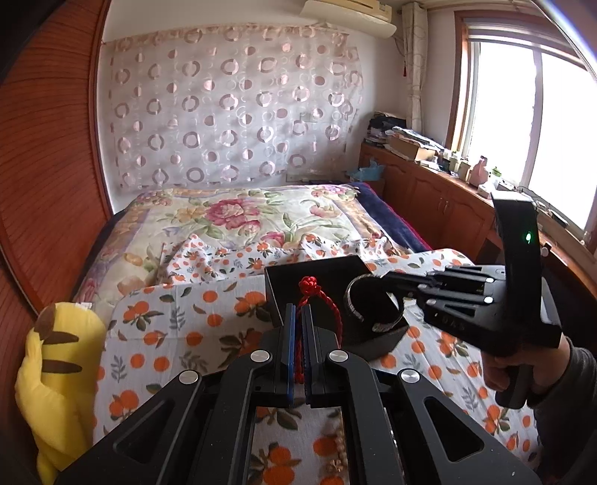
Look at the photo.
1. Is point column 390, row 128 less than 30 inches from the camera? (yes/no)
no
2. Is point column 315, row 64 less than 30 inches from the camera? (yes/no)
no
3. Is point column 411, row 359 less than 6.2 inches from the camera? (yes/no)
no
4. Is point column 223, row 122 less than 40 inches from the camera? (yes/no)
no
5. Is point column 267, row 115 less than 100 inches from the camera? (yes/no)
yes
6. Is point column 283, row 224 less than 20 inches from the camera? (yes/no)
no
